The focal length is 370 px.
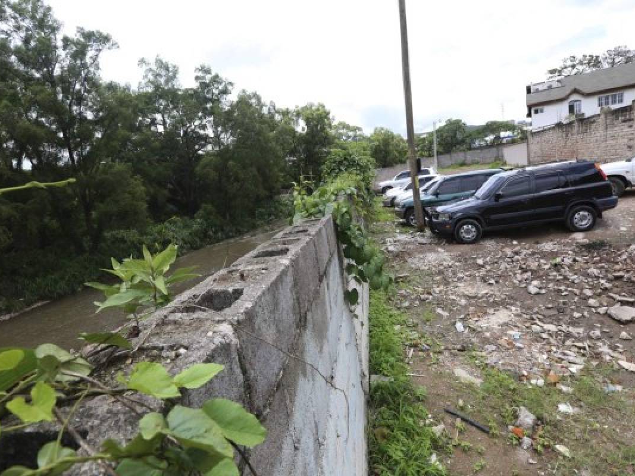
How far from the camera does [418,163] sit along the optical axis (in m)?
11.1

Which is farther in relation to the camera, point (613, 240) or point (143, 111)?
point (143, 111)

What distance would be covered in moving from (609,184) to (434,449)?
8.02m

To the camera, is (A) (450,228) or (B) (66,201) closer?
(A) (450,228)

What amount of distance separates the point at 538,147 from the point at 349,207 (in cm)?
2478

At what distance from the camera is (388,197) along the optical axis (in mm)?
18010

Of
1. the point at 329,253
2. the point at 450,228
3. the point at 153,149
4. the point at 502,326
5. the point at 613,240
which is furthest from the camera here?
the point at 153,149

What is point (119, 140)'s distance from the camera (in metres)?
21.2

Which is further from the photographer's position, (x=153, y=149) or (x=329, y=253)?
(x=153, y=149)

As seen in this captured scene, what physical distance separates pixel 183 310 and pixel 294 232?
1.59 meters

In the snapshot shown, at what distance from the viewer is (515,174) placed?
8358 mm

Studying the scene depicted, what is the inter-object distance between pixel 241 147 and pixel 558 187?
21.7 m

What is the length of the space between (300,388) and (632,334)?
16.4 feet

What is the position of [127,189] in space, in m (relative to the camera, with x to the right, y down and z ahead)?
(-10.20, -2.62, 20.23)

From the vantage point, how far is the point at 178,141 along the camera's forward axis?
28.1 meters

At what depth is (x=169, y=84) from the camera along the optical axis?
2802 centimetres

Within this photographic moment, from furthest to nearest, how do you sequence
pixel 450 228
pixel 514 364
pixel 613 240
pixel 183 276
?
pixel 450 228, pixel 613 240, pixel 514 364, pixel 183 276

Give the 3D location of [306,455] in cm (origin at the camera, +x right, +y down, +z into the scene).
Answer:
(-4, 84, 142)

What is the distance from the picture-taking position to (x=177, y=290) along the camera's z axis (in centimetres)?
1212

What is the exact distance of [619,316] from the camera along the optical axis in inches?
186

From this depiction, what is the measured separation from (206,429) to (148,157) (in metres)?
29.1

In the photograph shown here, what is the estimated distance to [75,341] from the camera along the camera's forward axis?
1088 cm

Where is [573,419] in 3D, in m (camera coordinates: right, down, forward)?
(2.34, 1.66, 3.26)
